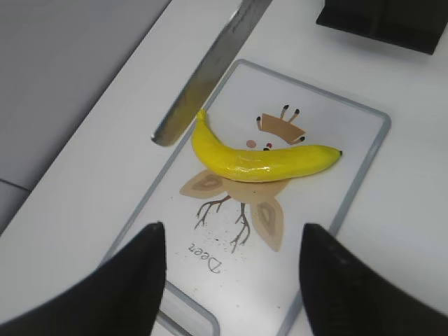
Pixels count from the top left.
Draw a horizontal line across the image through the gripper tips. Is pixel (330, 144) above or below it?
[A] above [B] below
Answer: [A] above
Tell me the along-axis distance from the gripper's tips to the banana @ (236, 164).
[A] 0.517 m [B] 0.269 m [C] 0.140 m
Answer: [B] 0.269 m
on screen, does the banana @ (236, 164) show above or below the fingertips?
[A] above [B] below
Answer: [A] above
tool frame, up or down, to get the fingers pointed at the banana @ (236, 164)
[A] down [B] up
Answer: [A] down
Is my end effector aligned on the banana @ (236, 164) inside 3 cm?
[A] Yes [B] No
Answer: [B] No
